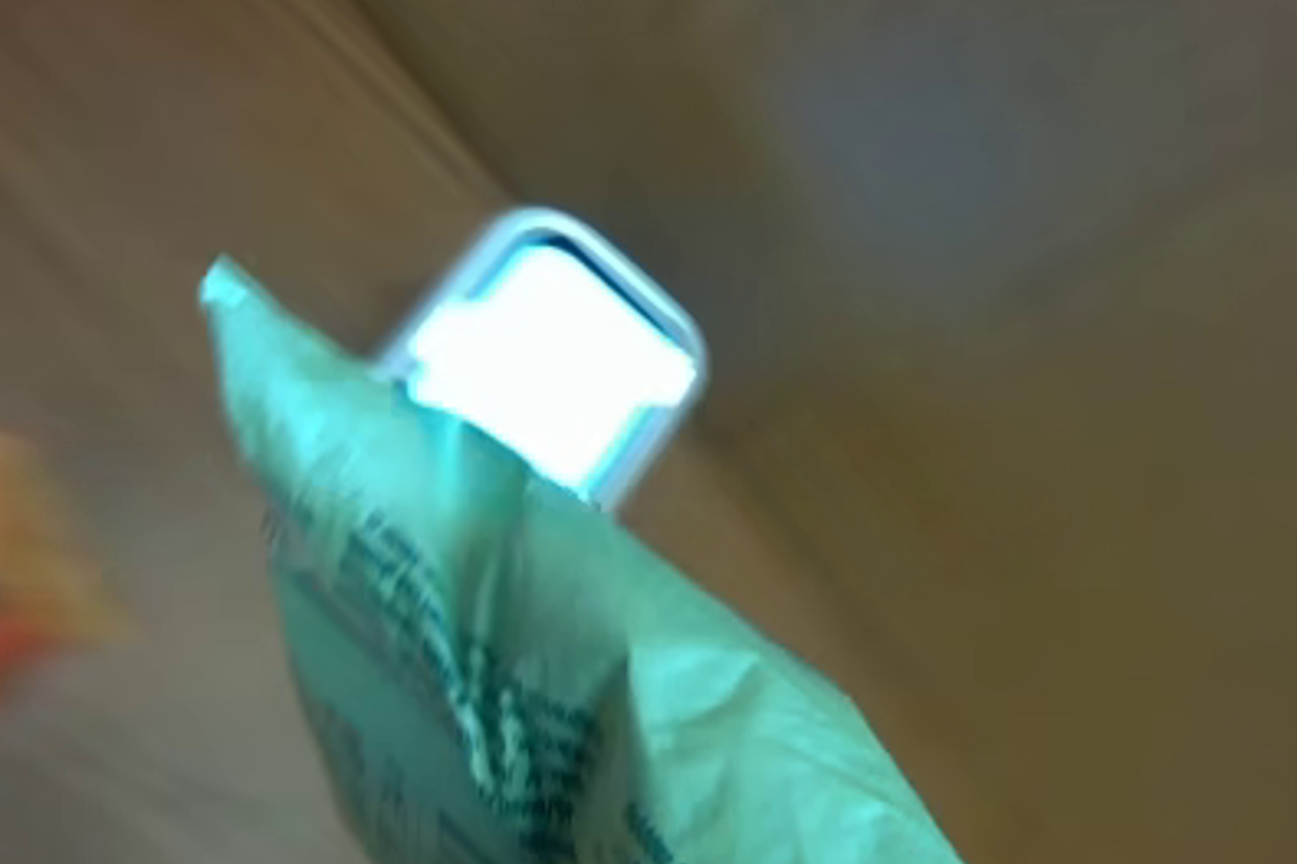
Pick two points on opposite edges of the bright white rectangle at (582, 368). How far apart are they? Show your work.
Actual size ≈ 9.2 cm
Opposite edges: (449, 276), (670, 430)
Apparent size = √((670 − 449)² + (430 − 276)²) = 269 px
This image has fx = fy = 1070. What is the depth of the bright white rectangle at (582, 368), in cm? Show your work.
Depth = focal length × actual size / apparent size = 1070 × 9.2 / 269 = 36.6 cm
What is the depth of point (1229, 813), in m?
0.501
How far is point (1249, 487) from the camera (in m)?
0.386
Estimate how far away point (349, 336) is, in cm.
40.5
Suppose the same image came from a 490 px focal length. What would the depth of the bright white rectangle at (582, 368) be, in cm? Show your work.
Depth = focal length × actual size / apparent size = 490 × 9.2 / 269 = 16.8 cm
